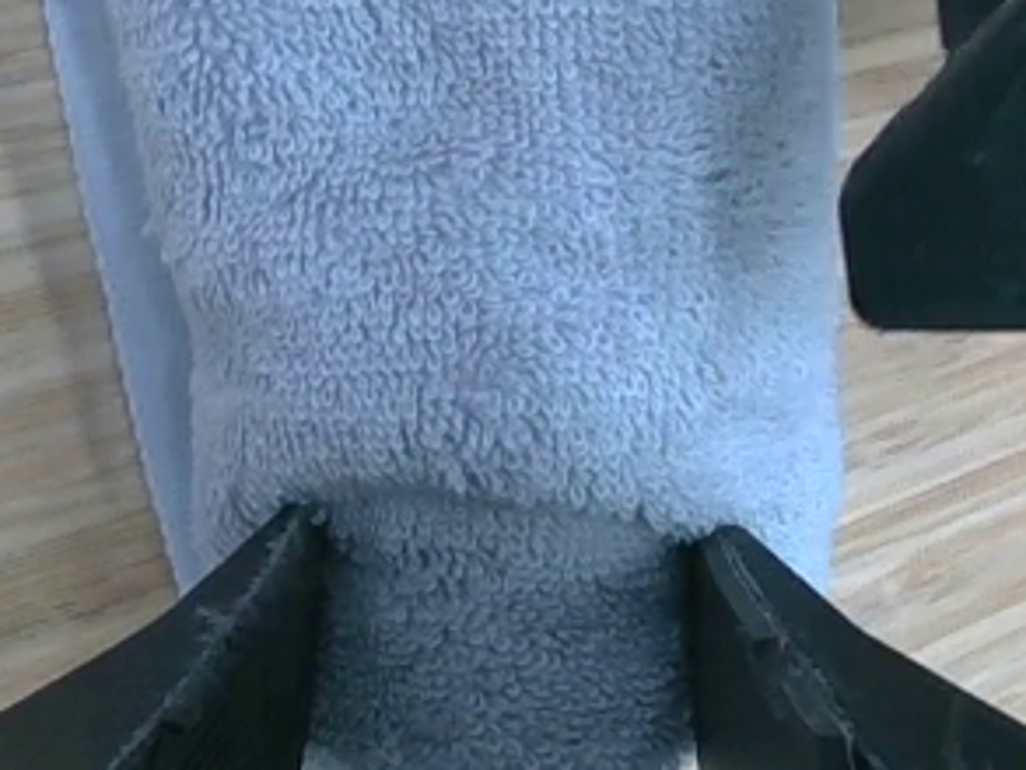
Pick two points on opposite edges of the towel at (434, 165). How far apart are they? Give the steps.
Real span ≈ 8.4 cm
Opposite edges: (84, 200), (837, 126)
Span in the image = √((837 − 84)² + (200 − 126)²) = 757 px
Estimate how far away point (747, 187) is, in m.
0.136
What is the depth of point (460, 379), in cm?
13.0
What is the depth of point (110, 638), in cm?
15.9
